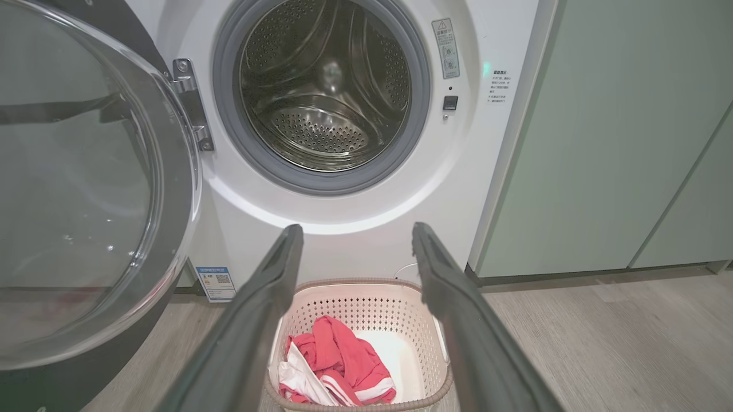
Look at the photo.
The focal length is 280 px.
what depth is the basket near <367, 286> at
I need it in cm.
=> 57.8
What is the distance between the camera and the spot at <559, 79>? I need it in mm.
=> 433
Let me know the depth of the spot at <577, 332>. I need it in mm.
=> 638
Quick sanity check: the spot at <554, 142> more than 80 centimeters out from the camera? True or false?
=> False.
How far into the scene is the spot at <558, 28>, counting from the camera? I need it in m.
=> 0.393
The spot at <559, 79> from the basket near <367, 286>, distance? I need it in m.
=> 0.493
